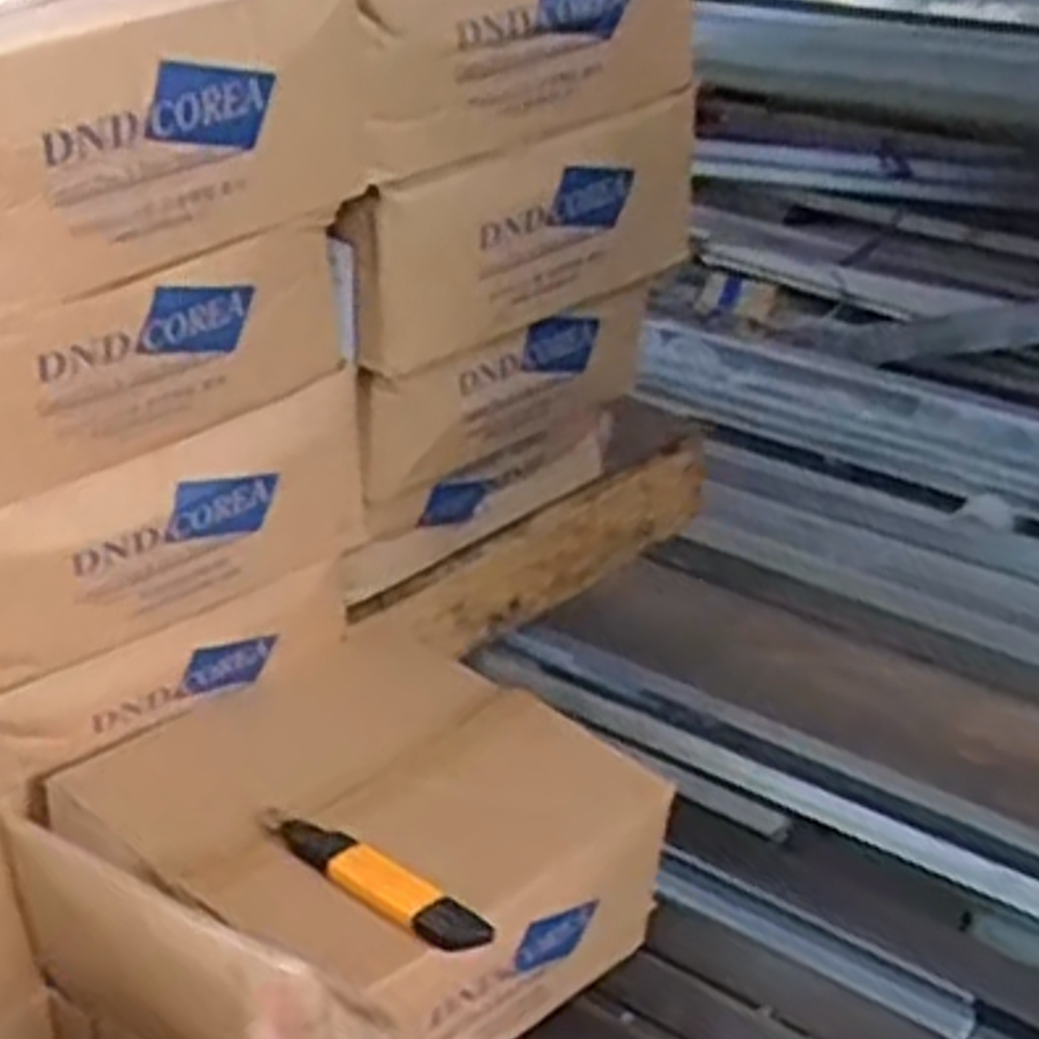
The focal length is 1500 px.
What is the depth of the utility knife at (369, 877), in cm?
90.1
